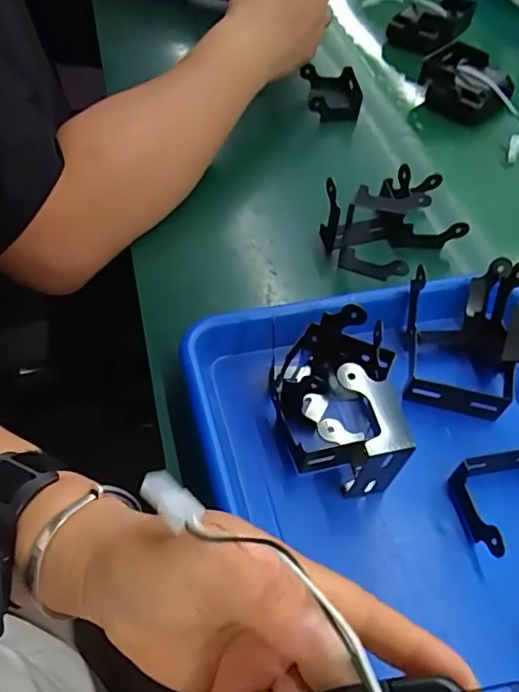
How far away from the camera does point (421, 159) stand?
600mm

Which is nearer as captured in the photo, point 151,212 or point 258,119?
point 151,212

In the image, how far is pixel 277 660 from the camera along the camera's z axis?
0.217 meters

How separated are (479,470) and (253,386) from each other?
147 mm

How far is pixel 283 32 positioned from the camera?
52.4 cm

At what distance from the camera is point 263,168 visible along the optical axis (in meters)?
0.593

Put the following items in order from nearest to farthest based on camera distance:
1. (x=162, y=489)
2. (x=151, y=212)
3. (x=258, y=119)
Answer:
1. (x=162, y=489)
2. (x=151, y=212)
3. (x=258, y=119)

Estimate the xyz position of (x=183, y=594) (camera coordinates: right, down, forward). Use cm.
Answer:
(-2.7, 8.6, 19.2)

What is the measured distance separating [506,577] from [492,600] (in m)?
0.017

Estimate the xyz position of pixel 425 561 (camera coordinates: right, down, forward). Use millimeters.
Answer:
(90, 119, 319)

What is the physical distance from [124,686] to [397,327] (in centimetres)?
36.2

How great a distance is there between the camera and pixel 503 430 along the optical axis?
1.238 feet

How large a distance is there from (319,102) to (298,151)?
0.160 feet

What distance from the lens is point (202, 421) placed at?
350 mm

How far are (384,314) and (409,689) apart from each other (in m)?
0.273

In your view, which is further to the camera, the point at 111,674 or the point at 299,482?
the point at 111,674

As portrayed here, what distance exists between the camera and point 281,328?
397 mm

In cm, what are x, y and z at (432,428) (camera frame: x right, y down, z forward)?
(10.8, 5.3, 37.4)

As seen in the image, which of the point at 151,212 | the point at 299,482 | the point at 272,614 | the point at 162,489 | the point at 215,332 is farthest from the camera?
the point at 151,212

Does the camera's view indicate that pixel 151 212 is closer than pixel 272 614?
No

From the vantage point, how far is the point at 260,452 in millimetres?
353

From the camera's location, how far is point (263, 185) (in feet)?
1.904

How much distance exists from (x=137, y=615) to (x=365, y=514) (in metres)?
0.165
